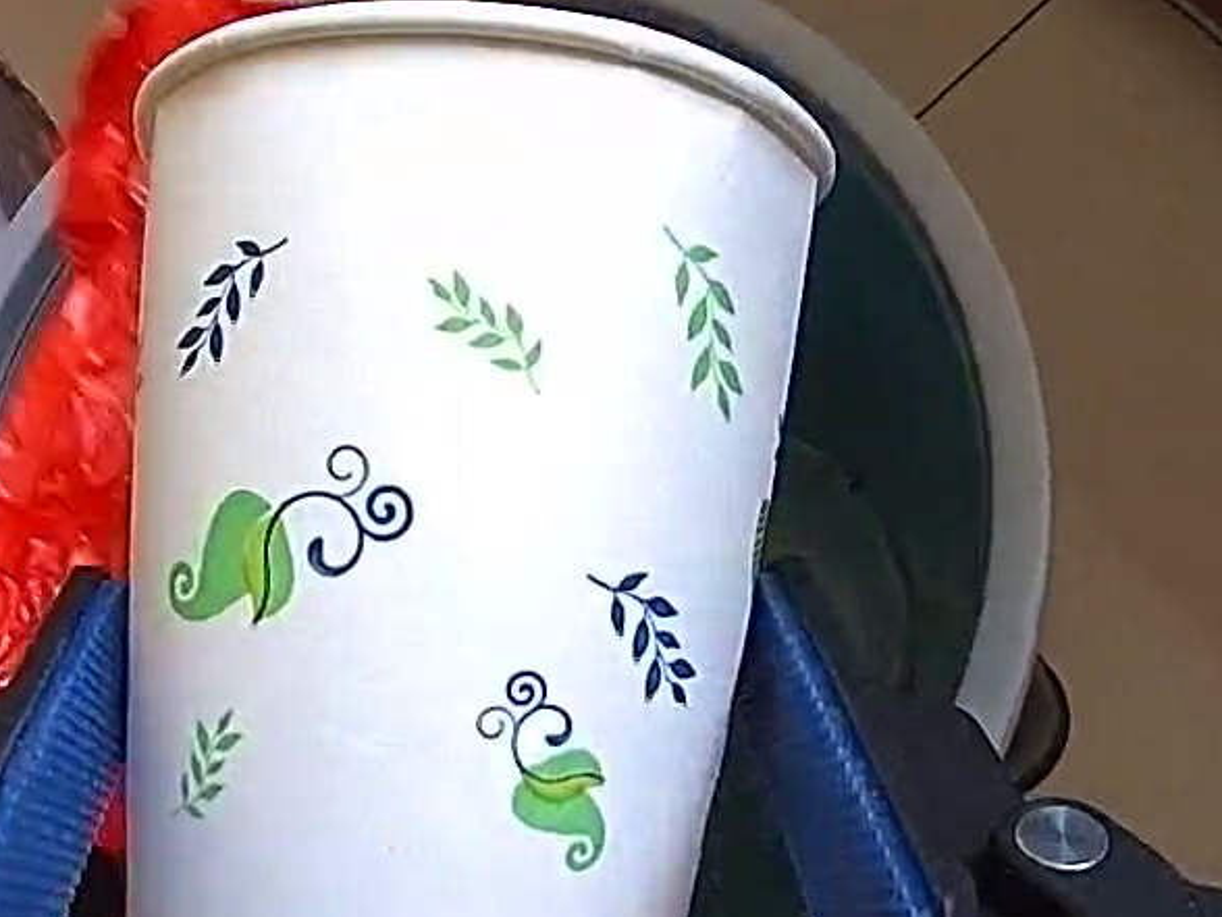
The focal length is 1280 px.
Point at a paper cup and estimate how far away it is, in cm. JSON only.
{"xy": [474, 271], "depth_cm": 9.8}
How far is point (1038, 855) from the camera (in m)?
0.072
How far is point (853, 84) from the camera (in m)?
0.222
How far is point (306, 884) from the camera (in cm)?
9.2
